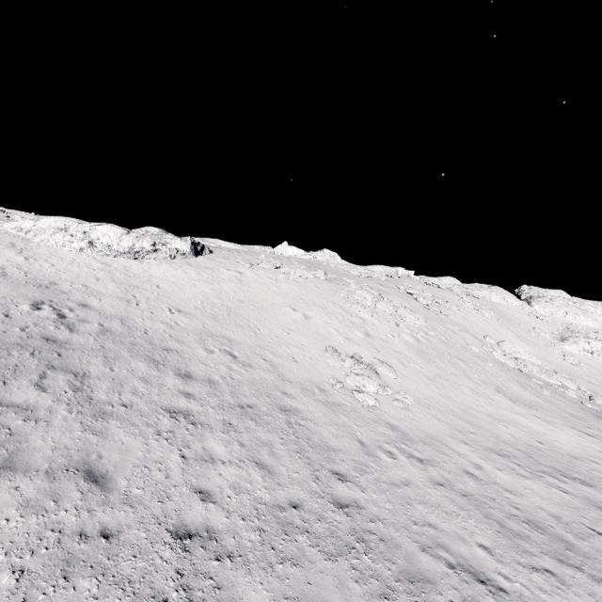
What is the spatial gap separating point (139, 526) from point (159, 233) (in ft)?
147

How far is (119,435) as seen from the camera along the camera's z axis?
8.05 metres

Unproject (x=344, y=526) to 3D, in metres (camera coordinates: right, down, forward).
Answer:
(1.10, 5.67, 7.57)

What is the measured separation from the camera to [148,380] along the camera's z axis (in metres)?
10.9

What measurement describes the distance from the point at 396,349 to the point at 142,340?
16.0 m

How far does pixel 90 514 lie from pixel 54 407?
12.1 feet

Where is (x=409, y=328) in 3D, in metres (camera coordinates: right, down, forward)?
(9.10, 2.32, 25.20)

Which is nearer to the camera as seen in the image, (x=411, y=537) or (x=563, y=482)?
(x=411, y=537)

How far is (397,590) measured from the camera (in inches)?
250

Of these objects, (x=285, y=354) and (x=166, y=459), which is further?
(x=285, y=354)

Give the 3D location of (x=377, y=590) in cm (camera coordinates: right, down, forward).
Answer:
(158, 598, 622)

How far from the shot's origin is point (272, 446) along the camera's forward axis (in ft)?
31.6

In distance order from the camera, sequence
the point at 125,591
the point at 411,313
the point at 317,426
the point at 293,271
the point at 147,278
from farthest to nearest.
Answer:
1. the point at 293,271
2. the point at 411,313
3. the point at 147,278
4. the point at 317,426
5. the point at 125,591

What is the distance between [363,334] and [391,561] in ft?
51.2

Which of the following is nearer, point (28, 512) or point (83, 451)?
point (28, 512)

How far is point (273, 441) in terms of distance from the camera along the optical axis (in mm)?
9859

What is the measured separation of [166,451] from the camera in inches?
320

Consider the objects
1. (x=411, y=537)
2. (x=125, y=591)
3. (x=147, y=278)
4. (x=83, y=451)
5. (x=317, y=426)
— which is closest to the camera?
(x=125, y=591)

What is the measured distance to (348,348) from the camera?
63.3 feet

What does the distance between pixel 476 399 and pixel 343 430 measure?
11.1m

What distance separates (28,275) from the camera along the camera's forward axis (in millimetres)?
16703

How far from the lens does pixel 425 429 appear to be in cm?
1352

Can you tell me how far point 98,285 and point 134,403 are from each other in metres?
11.8
